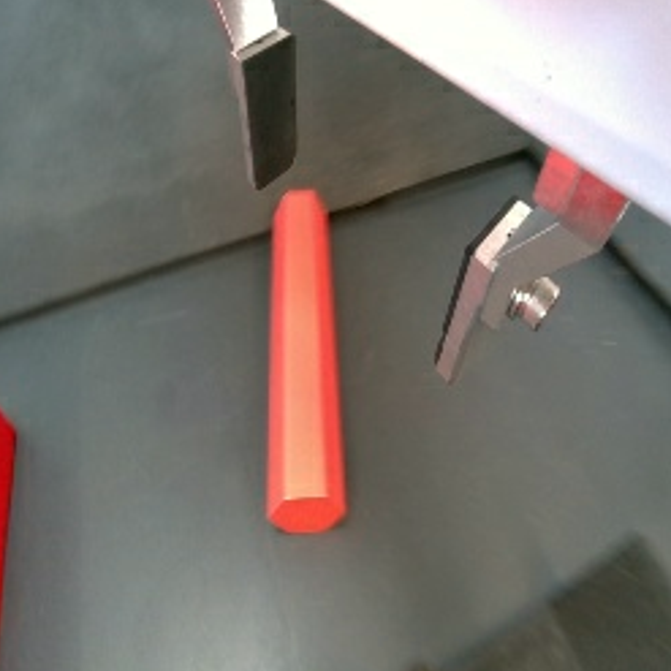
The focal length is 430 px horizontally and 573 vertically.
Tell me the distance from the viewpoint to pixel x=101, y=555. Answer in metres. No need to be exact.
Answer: 0.19 metres
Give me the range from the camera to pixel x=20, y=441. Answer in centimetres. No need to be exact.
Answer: 21 centimetres
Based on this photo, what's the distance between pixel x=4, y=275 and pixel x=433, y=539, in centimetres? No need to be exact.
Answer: 26 centimetres
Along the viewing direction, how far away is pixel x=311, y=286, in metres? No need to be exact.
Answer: 0.23 metres
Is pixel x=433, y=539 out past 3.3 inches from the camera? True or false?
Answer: true
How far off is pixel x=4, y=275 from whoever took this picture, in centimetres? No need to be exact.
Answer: 24 centimetres
